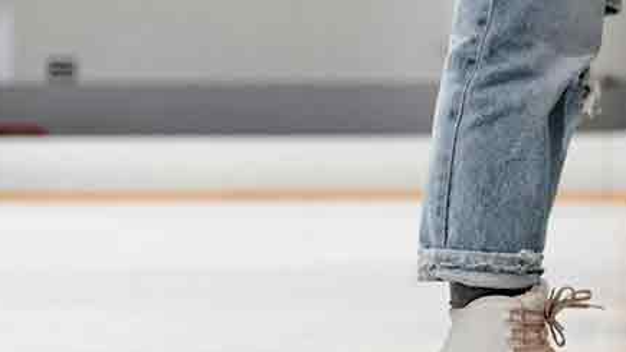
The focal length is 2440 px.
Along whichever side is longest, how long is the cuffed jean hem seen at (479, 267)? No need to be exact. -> 13cm
